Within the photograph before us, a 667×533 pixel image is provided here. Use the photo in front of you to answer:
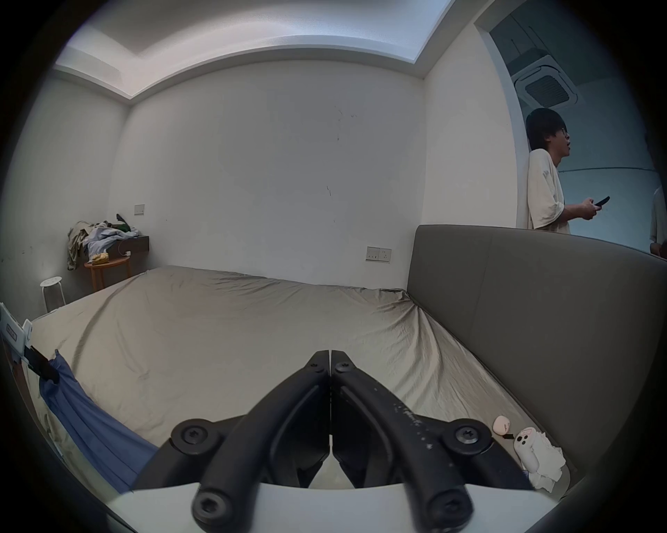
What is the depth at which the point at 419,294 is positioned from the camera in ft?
3.76

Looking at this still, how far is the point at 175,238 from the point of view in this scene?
1282 millimetres

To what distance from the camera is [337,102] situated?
1123 millimetres

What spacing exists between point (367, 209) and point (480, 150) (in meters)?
0.81

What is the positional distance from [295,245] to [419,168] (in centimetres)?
106.0

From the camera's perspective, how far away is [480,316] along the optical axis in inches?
23.06

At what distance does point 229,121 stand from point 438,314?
1.93 m

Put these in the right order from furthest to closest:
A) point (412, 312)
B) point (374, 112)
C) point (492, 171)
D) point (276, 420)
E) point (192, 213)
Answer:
point (192, 213), point (374, 112), point (412, 312), point (492, 171), point (276, 420)

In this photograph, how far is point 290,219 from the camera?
1.29m

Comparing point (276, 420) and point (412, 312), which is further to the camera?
point (412, 312)

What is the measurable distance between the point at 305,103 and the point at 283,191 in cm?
71.5

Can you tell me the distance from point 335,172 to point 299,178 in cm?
24.5

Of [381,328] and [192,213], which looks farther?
[192,213]

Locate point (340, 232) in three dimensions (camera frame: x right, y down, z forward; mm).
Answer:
(45, -236, 1316)

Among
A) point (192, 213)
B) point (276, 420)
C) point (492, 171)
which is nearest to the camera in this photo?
point (276, 420)

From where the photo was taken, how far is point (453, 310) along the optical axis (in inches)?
30.34

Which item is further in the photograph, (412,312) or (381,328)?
(412,312)

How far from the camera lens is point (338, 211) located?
128.9 centimetres

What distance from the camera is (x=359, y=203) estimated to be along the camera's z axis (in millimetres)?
1281

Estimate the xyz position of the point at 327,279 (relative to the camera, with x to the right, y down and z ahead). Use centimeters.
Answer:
(-4.1, 8.4, 137.7)

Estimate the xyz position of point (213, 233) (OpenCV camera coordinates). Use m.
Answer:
(-0.897, -0.251, 1.290)

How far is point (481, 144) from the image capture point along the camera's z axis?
2.105 ft

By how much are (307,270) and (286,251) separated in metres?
0.20
